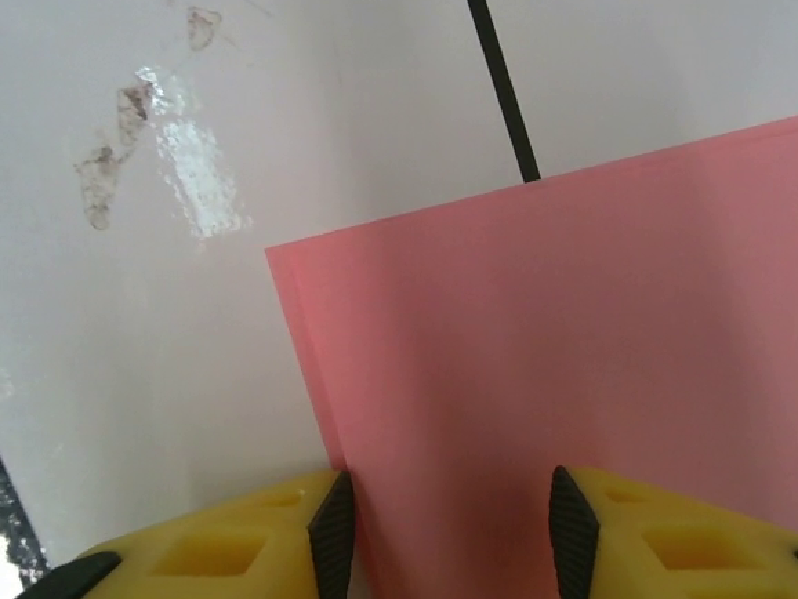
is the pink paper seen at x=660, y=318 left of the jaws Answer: No.
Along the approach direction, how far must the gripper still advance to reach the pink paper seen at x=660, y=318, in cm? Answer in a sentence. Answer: The gripper's remaining advance to be level with the pink paper seen at x=660, y=318 is 3.6 cm.
